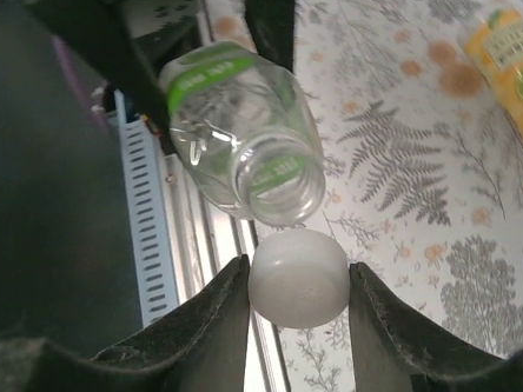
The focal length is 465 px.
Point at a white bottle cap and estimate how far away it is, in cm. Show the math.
Pixel: (298, 277)
Edge pixels: (299, 229), (299, 329)
Apparent size = 329 - 229 = 100 px
Physical size ≈ 3.0 cm
Depth = focal length · physical size / apparent size = 465 · 3.0 / 100 = 13.9 cm
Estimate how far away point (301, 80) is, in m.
0.534
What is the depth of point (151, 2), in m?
0.211
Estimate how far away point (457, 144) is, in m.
0.479
